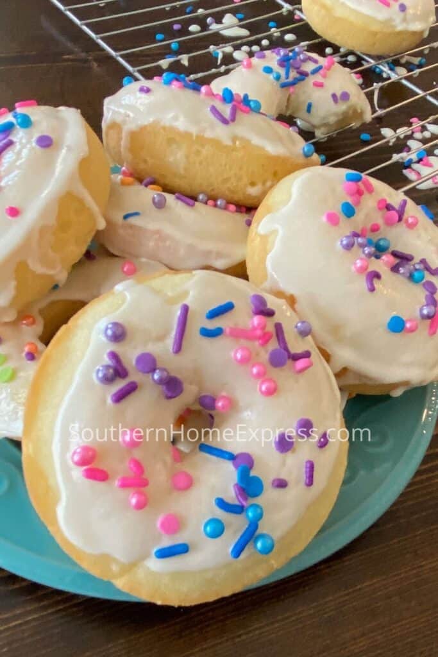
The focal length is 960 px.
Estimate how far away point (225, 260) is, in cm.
26.0
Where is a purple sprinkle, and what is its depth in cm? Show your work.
Location: (180, 329)
Edges: (174, 353), (185, 304)
Size in pixels = √((185 - 174)² + (353 - 304)²) = 50 px
Actual size ≈ 1.1 cm
Distance from the camera = focal length · actual size / size in pixels = 960 · 1.1 / 50 = 21.1 cm
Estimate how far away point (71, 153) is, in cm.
24.0
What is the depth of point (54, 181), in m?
0.235
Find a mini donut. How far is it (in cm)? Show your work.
Location: (165, 481)
Edges: (152, 599), (215, 273)
Size in pixels = √((215 - 152)² + (599 - 273)²) = 332 px
Actual size ≈ 7.3 cm
Distance from the camera = focal length · actual size / size in pixels = 960 · 7.3 / 332 = 21.1 cm
